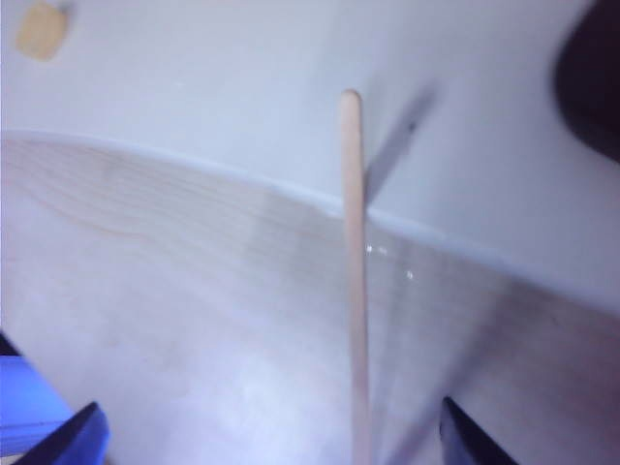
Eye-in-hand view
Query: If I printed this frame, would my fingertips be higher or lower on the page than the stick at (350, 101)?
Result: lower
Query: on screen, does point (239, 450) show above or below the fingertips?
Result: below
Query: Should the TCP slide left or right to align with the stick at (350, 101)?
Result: right
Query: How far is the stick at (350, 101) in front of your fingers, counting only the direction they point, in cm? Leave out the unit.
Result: 6.2
